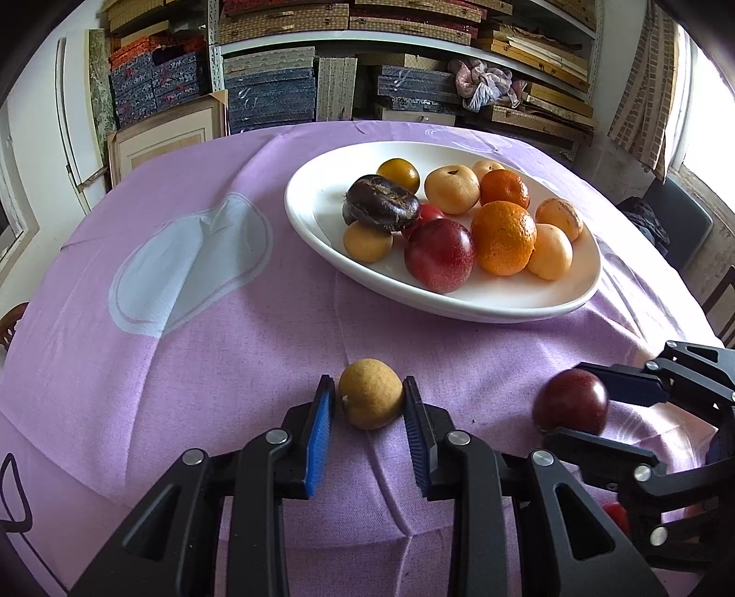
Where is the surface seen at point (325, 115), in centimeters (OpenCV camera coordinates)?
(-19.8, -88.3, 103.7)

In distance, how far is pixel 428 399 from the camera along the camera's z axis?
0.13 m

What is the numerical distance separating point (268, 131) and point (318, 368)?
1.688 ft

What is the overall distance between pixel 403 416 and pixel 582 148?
1902 millimetres

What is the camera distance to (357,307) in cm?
16.5

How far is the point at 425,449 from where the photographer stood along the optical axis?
7.7 cm

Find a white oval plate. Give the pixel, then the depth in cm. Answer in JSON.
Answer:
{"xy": [294, 202], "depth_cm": 17.4}

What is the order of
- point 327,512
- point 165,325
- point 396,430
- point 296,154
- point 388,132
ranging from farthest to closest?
point 388,132, point 296,154, point 165,325, point 396,430, point 327,512

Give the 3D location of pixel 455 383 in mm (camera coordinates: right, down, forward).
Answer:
(44, 36, 136)

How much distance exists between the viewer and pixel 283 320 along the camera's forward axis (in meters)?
0.16

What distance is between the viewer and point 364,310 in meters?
0.16

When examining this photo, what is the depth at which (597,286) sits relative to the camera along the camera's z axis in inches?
5.41

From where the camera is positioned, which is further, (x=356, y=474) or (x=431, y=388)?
(x=431, y=388)

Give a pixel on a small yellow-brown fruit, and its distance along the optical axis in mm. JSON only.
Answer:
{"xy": [371, 400], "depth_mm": 106}

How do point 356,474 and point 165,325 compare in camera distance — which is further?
point 165,325

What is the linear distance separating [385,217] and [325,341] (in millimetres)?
73

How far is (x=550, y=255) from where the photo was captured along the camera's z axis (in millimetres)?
163

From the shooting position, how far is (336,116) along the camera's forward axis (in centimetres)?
105.0

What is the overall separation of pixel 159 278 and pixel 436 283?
201 millimetres
